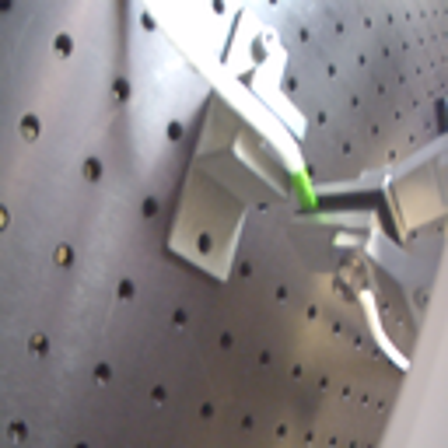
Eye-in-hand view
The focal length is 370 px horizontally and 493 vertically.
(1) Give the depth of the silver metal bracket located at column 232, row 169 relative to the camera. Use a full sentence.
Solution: Measured from the camera, the silver metal bracket located at column 232, row 169 is 13.3 centimetres away.
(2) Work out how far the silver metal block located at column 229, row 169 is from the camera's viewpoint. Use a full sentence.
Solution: Along the camera's viewing axis, the silver metal block located at column 229, row 169 is 13.4 centimetres out.
